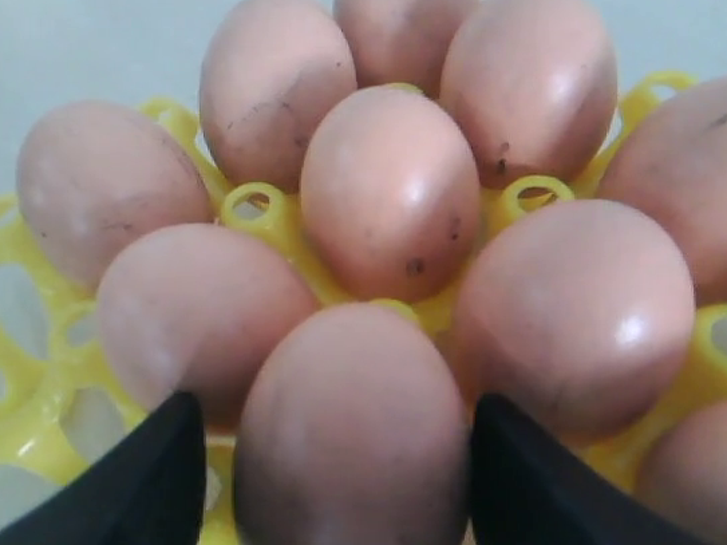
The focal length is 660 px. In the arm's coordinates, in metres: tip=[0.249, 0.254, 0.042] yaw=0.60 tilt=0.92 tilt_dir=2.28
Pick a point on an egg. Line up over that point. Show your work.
Egg: at (354, 490)
Going straight down, the gripper lands at: (340, 442)
Error right in the image ≈ 0.005 m
Error up in the image ≈ -0.013 m
Image right, in the arm's axes = (cos(yaw), sin(yaw)) = (cos(0.60), sin(0.60)) = (0.825, 0.565)
Image up, in the arm's axes = (-sin(yaw), cos(yaw)) = (-0.565, 0.825)
Move = error right * image right + error up * image up = 0.005 * (0.825, 0.565) + (-0.013) * (-0.565, 0.825) = (0.011, -0.008) m
Goal = tip + move = (0.249, 0.254) + (0.011, -0.008) = (0.260, 0.246) m
Length of the move = sqrt(0.011^2 + (-0.008)^2) = 0.014 m
Lined up already (within 0.02 m)? 0.014 < 0.02, so yes
